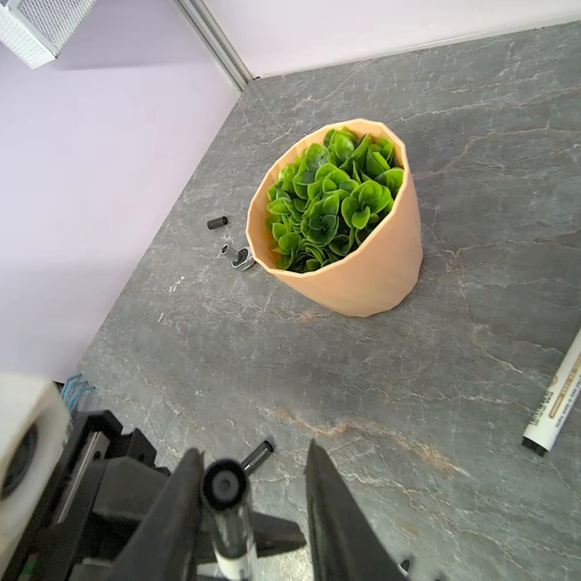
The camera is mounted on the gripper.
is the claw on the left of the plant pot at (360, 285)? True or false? True
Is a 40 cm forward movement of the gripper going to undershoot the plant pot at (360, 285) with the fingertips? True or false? False
